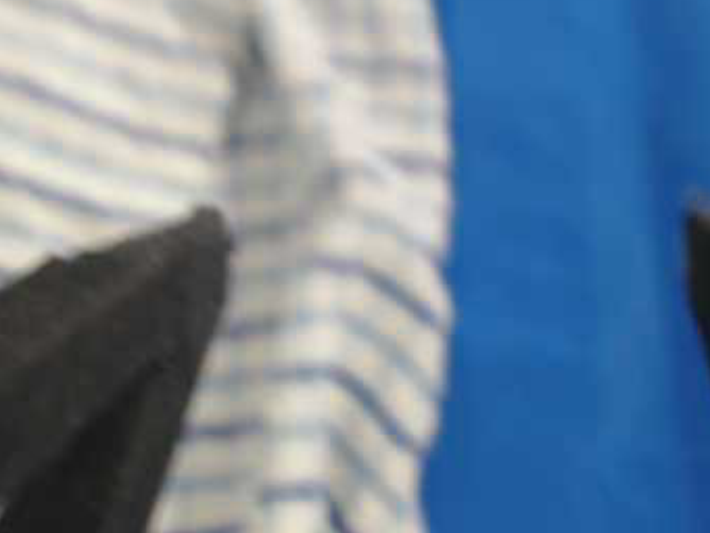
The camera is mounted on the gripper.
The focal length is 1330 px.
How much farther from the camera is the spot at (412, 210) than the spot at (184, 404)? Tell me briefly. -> Approximately 9.2 inches.
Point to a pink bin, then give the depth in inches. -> I can't see the pink bin here.
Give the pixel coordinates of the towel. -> (128, 118)
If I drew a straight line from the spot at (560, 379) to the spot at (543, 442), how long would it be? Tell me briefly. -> That's roughly 0.7 inches.
